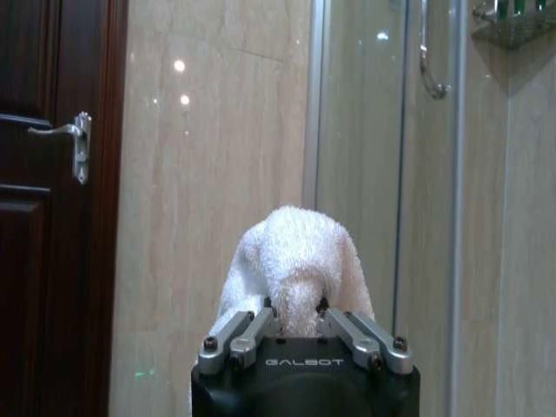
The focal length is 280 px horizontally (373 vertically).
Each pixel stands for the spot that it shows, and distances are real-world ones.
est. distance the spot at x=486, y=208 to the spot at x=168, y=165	114.5 cm
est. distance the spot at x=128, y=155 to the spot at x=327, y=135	55.0 cm
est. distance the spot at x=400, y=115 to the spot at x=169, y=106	57.0 cm
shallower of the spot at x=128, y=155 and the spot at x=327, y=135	the spot at x=128, y=155
